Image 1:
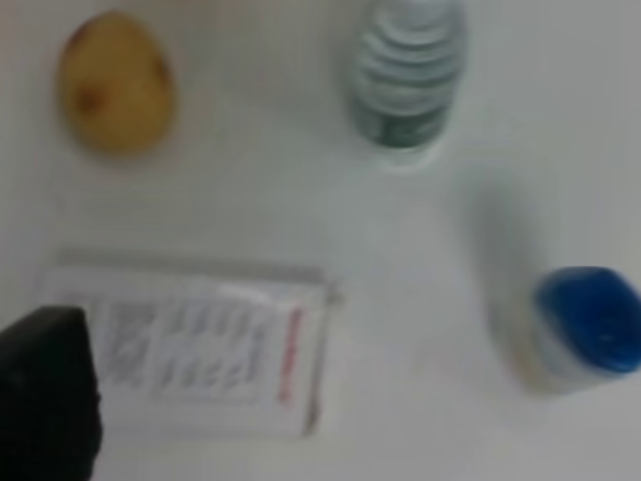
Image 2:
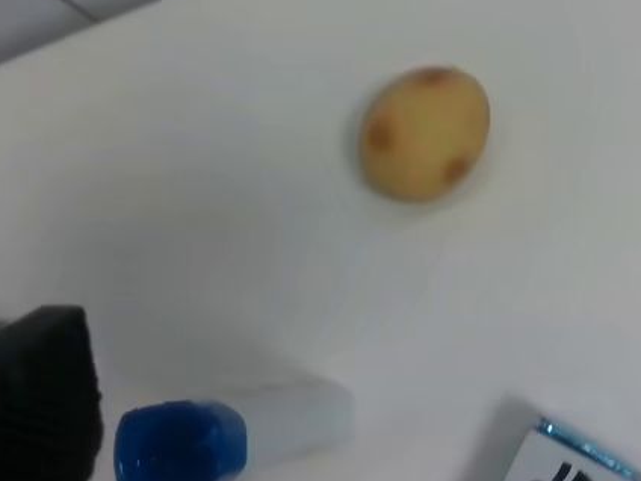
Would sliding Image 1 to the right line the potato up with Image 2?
yes
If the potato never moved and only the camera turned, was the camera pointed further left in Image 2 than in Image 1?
yes
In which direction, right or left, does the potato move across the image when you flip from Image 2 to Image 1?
left
